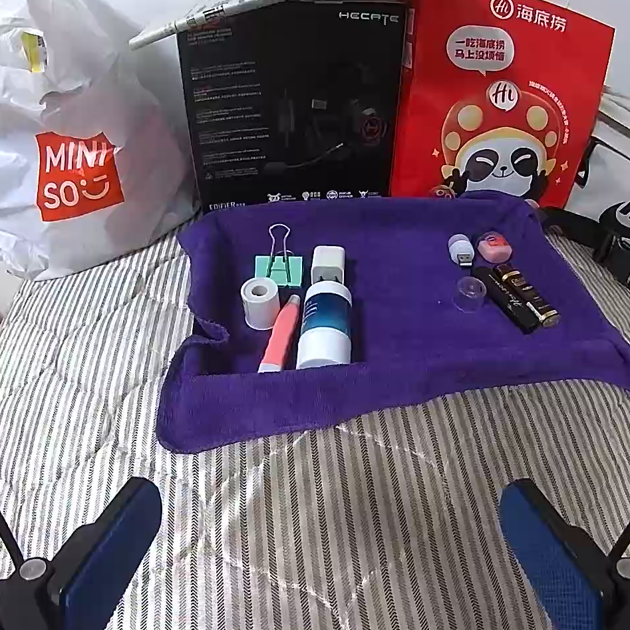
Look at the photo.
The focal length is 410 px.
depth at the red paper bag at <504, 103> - 12.8 inches
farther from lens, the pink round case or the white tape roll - the pink round case
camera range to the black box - 13.3 inches
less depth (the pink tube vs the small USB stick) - the pink tube
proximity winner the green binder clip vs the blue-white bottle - the blue-white bottle
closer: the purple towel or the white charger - the purple towel
